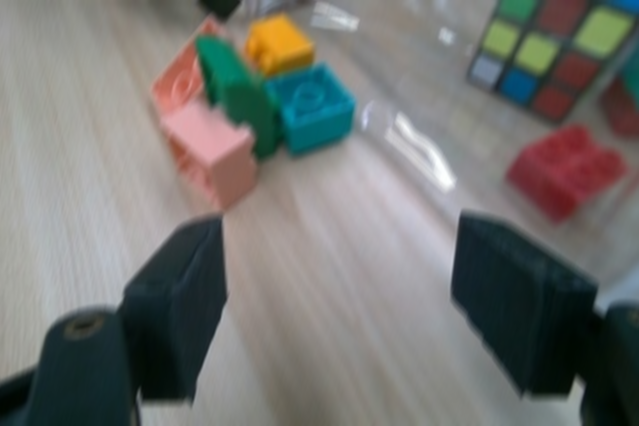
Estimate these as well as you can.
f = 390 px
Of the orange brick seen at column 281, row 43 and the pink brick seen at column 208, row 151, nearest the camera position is the pink brick.
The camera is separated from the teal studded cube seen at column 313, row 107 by 17.0 cm.
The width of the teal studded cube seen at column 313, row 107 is 3.3 cm.
